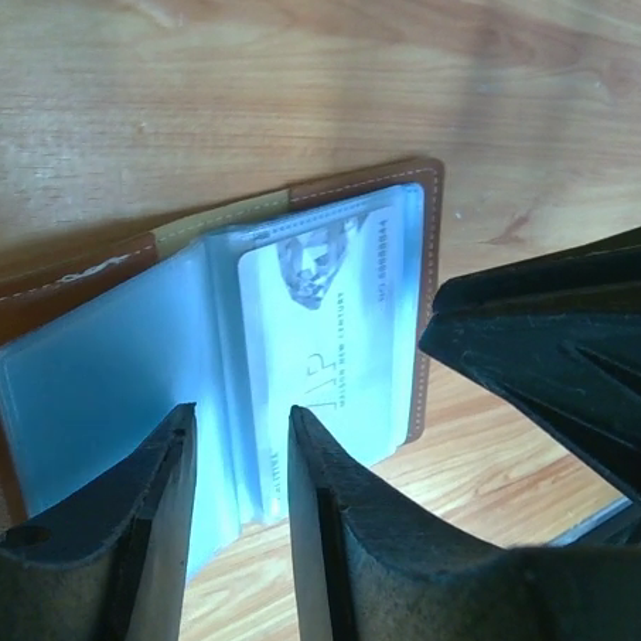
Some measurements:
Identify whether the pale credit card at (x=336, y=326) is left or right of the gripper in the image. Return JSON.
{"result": "right"}
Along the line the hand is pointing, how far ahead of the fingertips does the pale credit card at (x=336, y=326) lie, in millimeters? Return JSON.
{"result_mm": 34}
